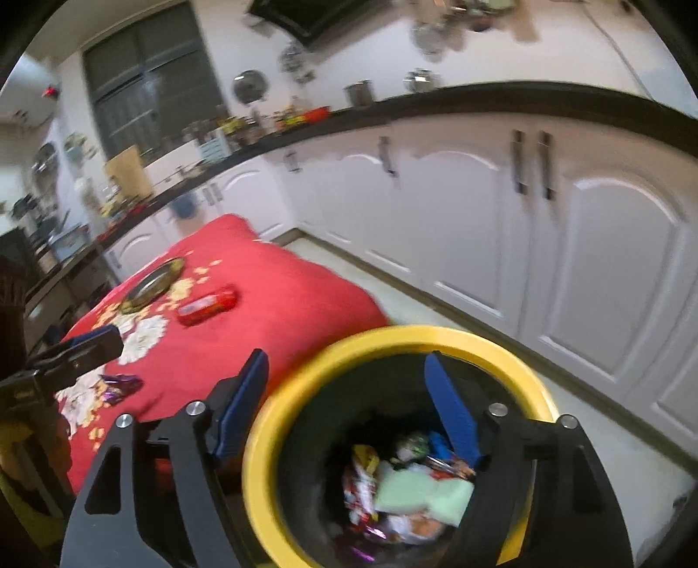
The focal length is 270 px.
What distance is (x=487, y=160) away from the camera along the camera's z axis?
1.476ft

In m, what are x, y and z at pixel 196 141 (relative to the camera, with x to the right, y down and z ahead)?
(-1.227, -1.179, 1.694)

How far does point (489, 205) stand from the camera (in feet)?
1.69

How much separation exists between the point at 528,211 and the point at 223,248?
61.6cm

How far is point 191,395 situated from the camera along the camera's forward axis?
21.6 cm

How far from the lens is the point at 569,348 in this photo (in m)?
0.48

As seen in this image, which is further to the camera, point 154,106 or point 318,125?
point 154,106

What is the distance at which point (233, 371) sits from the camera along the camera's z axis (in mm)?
230

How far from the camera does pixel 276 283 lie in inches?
12.94

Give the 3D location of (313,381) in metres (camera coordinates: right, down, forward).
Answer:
(-0.033, 0.093, 0.251)

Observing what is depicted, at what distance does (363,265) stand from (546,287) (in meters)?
0.97

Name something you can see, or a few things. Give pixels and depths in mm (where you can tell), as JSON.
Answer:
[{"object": "cloth", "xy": [262, 284], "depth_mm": 334}, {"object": "crumpled purple wrapper", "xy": [118, 387]}, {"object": "white kitchen cabinets", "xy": [589, 262]}]

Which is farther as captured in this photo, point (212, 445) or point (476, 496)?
point (212, 445)

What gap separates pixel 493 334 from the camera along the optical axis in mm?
759

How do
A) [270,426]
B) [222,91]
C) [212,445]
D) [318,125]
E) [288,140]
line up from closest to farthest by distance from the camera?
1. [212,445]
2. [270,426]
3. [318,125]
4. [288,140]
5. [222,91]

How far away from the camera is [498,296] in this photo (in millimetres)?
636

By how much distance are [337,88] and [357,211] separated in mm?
1052

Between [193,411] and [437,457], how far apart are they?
37.7cm
